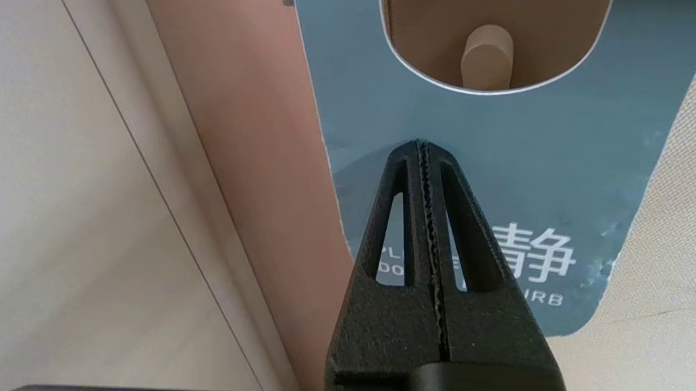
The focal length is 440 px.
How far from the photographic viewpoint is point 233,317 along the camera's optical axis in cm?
72.1

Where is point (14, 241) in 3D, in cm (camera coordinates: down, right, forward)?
(4.3, -31.1, 42.8)

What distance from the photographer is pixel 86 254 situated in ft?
1.615

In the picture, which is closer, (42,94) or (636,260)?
(636,260)

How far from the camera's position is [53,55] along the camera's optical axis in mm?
435

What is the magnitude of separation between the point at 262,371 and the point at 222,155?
41.7 cm

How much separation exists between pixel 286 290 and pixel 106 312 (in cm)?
29.8

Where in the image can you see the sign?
(538, 157)

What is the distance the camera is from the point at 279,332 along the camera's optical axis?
834 mm

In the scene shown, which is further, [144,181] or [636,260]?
[144,181]

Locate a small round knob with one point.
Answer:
[487, 58]

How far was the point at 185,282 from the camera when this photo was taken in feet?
2.036

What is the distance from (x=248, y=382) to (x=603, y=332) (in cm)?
66.0

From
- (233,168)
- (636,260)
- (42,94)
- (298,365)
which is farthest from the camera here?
(298,365)

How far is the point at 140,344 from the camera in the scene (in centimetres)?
56.7

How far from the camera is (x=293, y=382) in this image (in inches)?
35.05

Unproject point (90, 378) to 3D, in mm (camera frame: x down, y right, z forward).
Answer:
(204, -287, 512)

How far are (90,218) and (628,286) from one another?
1.655 feet

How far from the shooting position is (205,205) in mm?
630
